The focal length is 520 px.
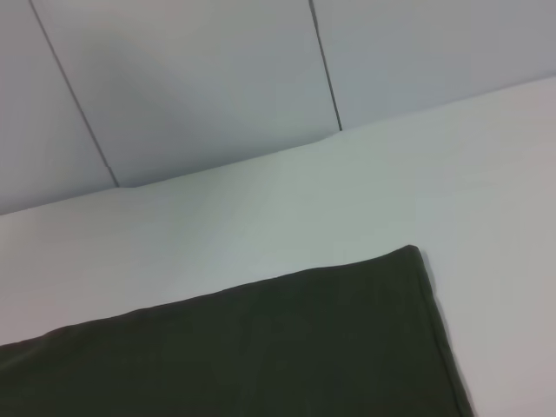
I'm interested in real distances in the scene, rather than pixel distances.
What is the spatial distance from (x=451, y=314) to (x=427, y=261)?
0.078 metres

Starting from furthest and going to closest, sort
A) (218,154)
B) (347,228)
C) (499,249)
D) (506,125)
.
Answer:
1. (218,154)
2. (506,125)
3. (347,228)
4. (499,249)

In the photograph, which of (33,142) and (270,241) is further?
(33,142)

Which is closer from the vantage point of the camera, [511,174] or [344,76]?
[511,174]

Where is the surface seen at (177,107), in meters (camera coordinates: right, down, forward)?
(-0.163, -0.160, 0.820)

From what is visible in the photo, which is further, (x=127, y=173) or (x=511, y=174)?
(x=127, y=173)

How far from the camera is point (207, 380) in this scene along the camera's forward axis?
0.420m

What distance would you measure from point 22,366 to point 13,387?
2.9 cm

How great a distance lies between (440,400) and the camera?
33.9 centimetres

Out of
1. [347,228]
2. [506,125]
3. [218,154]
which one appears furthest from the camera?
[218,154]

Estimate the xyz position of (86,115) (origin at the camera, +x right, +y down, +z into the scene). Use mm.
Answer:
(-311, -151, 839)

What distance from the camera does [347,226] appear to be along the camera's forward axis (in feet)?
1.887

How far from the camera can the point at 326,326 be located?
0.436 meters

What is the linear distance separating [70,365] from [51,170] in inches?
19.53

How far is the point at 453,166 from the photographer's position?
62.9 cm

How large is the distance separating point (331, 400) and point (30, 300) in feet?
1.409

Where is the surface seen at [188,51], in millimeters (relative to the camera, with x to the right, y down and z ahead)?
(-138, -233, 776)

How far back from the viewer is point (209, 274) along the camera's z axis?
566 mm

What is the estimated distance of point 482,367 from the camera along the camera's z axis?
1.172 ft

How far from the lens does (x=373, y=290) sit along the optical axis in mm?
461

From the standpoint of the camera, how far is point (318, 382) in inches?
15.11

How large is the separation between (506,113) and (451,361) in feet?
1.530

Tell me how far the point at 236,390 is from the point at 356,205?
11.02 inches
